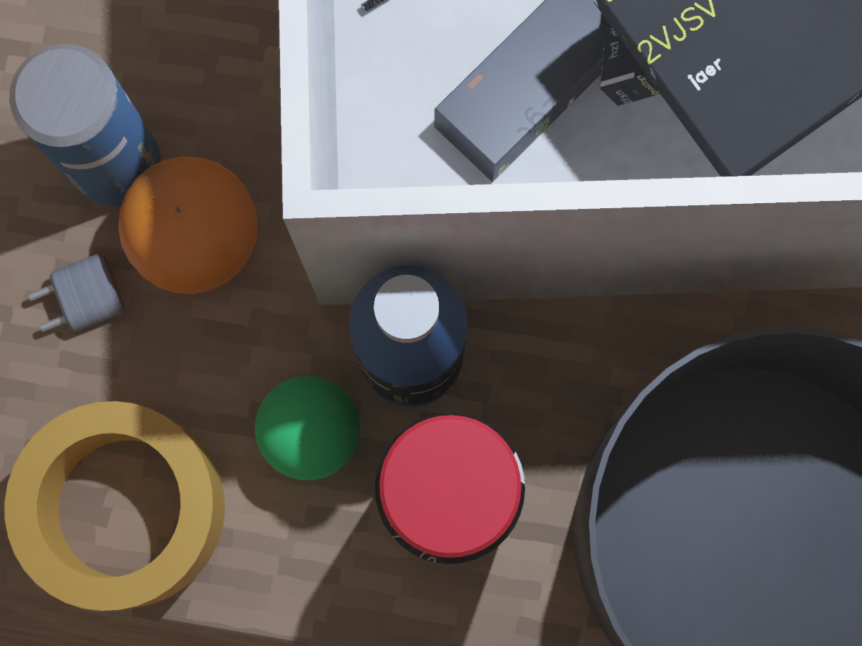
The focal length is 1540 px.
the jar @ (450,488) physical width = 0.07 meters
the ball @ (307,428) physical width = 0.06 meters
the can @ (82,121) physical width = 0.05 meters
nearest to cam (the jar @ (450,488)|the plug @ (83,293)) = the jar
real distance the ball @ (307,428) to the can @ (82,121) = 0.19 meters
sensor-to-can @ (82,121) distance = 0.75 meters
